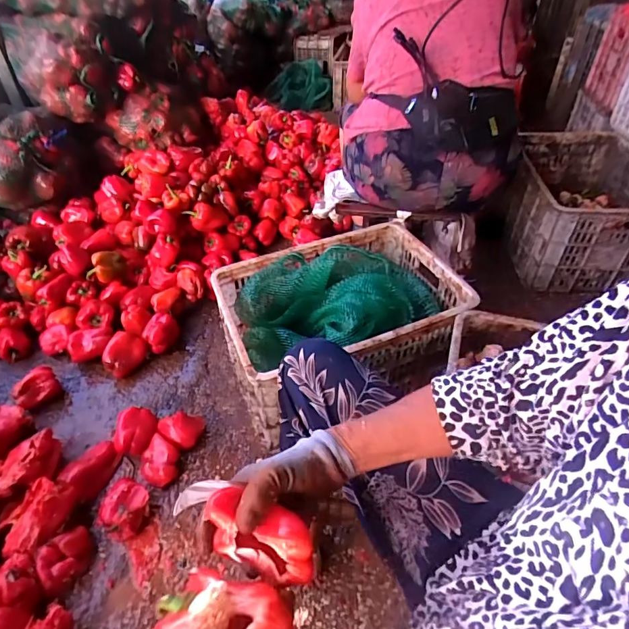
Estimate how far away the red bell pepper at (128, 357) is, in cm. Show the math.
Endpoints: (138, 336), (109, 372)
Actual size ≈ 12.7 cm
Size in pixels = √((138 − 109)² + (372 − 336)²) = 46 px
Focal length ≈ 420 px
Depth = focal length × actual size / size in pixels = 420 × 12.7 / 46 = 116.0 cm
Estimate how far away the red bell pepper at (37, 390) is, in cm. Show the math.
Endpoints: (14, 402), (56, 376)
Actual size ≈ 12.5 cm
Size in pixels = √((56 − 14)² + (402 − 376)²) = 49 px
Depth = focal length × actual size / size in pixels = 420 × 12.5 / 49 = 107.1 cm
